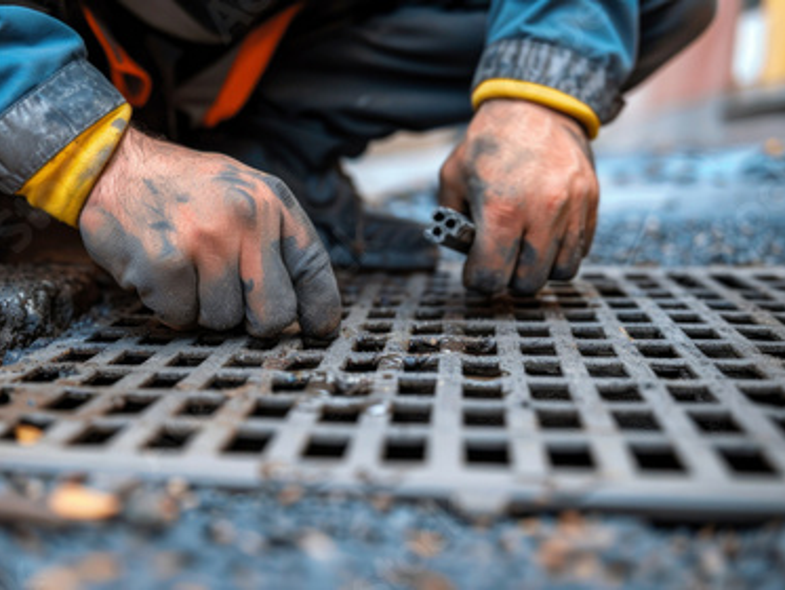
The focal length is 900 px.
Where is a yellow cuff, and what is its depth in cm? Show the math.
Pixel: (537, 97)
Endpoints: (480, 83), (598, 119)
Apparent size = √((598 − 480)² + (119 − 83)²) = 123 px
Physical size ≈ 8.0 cm
Distance from the camera = focal length × physical size / apparent size = 900 × 8.0 / 123 = 58.5 cm
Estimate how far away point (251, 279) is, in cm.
50.0
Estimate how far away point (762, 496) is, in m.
0.359
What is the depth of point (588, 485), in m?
0.369
